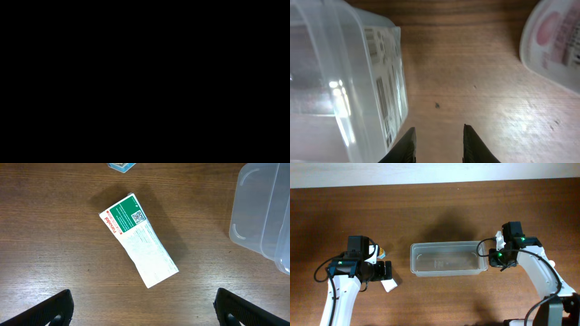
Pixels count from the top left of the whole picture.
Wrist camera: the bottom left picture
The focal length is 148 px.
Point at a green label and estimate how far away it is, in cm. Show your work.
Position in the image: (126, 214)
Edge pixels: (116, 221), (139, 206)
Span in pixels = √((139 − 116)² + (221 − 206)²) = 27 px
Physical span ≈ 3.4 cm
Depth = focal length × physical span ÷ span in pixels = 148 × 3.4 ÷ 27 = 18.6 cm
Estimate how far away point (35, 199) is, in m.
0.201
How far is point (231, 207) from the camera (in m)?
0.217
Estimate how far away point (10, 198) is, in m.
0.199
